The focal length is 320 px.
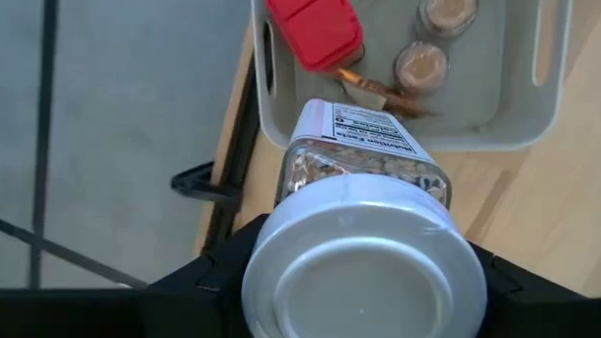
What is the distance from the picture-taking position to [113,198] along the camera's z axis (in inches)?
54.15

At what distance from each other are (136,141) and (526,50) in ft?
4.421

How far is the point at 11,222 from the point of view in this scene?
5.111ft

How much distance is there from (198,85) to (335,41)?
3.541 ft

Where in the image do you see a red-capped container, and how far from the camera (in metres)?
[315, 29], 0.211 metres

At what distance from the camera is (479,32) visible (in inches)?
10.22

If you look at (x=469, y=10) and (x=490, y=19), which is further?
(x=490, y=19)

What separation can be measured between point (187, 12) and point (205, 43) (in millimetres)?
127

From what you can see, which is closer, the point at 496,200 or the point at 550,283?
the point at 550,283

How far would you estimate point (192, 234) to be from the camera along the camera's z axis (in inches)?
51.69

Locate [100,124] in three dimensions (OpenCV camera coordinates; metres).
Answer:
(-0.821, -0.182, 1.321)

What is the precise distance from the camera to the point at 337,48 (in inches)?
8.27

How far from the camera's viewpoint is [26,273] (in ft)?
5.276

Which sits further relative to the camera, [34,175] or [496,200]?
[34,175]

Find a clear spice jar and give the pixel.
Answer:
(356,204)

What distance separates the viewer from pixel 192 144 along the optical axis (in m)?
1.237

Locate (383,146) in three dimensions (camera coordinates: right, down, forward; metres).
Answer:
(0.022, -0.006, 0.085)

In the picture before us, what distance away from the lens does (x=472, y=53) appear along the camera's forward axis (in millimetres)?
263

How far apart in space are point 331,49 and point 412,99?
81 millimetres
